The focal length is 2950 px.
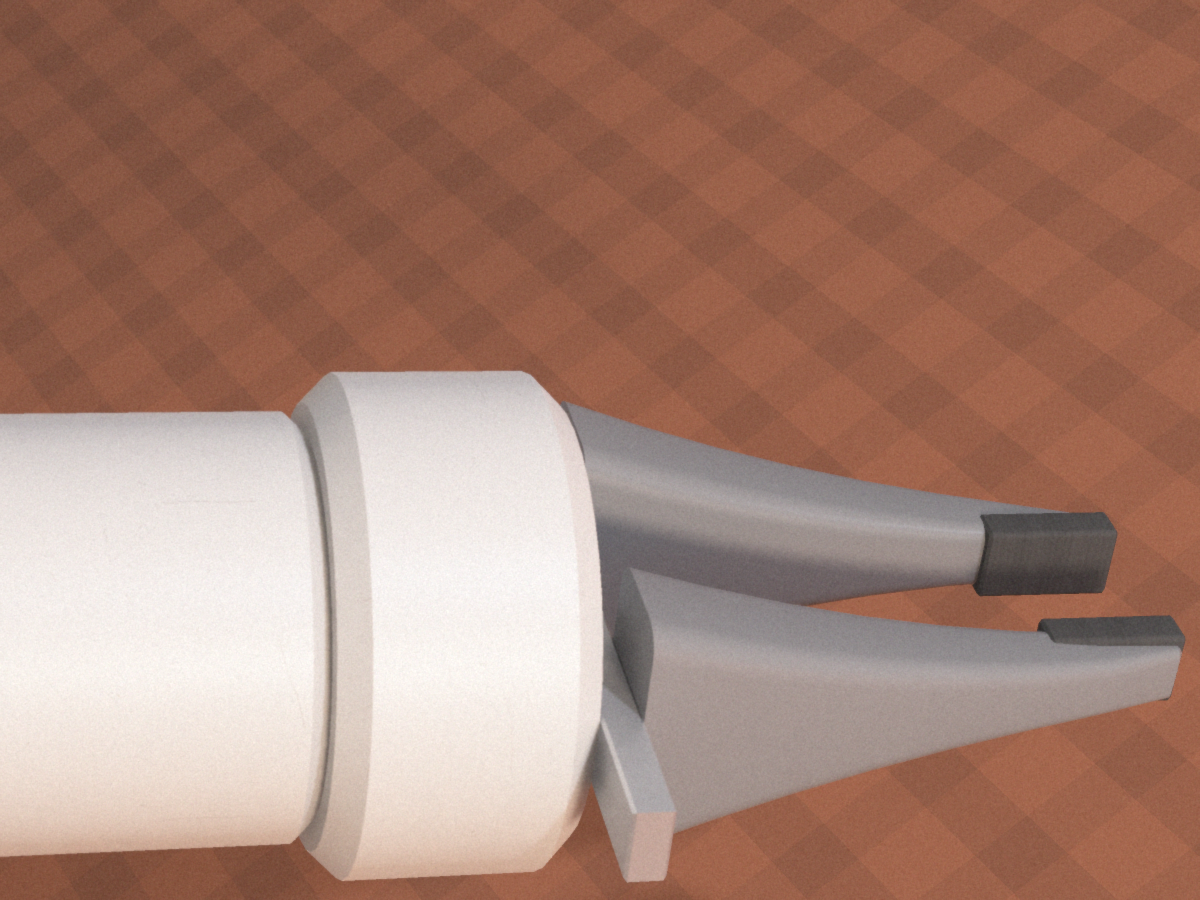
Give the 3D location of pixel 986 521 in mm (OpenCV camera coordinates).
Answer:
(60, 11, 458)

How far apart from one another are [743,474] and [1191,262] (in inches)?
8.98

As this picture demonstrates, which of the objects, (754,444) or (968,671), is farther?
(754,444)

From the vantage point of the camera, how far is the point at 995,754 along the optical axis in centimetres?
57.0

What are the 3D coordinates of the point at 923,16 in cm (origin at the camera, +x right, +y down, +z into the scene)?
(8.2, -11.0, 74.7)

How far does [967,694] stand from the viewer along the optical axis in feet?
1.381

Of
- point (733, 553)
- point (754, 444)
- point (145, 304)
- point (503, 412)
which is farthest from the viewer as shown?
point (145, 304)

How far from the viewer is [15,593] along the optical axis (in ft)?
1.261

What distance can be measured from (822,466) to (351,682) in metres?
0.267

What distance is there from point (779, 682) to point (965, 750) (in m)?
0.174

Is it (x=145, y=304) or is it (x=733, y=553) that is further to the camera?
(x=145, y=304)

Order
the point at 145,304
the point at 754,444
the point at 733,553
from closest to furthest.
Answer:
the point at 733,553 < the point at 754,444 < the point at 145,304

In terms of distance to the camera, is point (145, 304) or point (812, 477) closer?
point (812, 477)

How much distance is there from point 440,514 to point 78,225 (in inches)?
17.93

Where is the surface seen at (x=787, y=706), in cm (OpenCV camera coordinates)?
(2.6, 3.6, 41.0)

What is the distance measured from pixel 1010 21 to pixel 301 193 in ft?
0.647

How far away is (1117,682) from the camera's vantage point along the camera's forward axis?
0.432 meters

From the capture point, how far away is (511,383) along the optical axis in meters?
0.419

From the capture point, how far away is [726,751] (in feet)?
1.349

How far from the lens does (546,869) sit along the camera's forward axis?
59.2cm

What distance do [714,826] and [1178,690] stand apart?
95 mm

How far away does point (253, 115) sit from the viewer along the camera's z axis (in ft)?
2.734

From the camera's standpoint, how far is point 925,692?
0.418m
